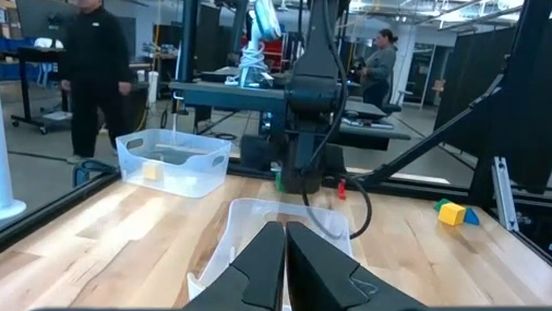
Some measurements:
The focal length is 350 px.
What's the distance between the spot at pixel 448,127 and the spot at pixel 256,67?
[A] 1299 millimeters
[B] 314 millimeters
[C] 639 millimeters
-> [C] 639 millimeters
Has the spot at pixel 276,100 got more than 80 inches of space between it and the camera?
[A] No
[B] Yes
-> [A] No
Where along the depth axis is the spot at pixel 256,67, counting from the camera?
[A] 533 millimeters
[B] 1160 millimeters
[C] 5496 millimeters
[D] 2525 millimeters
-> [B] 1160 millimeters
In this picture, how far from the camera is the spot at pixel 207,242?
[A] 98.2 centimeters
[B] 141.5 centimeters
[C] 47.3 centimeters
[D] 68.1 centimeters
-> [C] 47.3 centimeters
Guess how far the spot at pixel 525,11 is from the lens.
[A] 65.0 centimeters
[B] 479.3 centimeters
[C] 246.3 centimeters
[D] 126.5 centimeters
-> [A] 65.0 centimeters
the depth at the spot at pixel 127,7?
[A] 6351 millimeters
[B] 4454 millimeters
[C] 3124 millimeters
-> [B] 4454 millimeters
